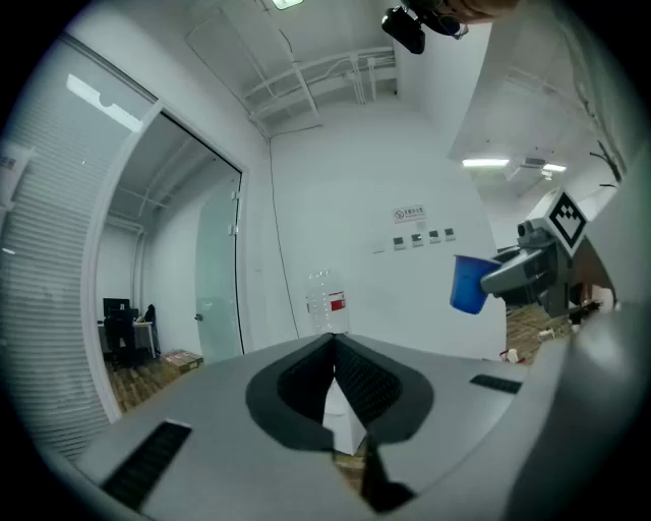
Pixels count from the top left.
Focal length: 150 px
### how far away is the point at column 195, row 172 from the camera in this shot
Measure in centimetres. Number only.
201.7

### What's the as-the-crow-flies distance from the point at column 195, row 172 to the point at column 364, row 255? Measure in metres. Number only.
3.155

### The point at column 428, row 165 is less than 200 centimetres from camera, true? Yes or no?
yes

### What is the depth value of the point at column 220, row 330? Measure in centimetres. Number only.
110.3

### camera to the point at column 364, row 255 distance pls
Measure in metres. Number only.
1.103

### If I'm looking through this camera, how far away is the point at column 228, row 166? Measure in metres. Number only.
1.137

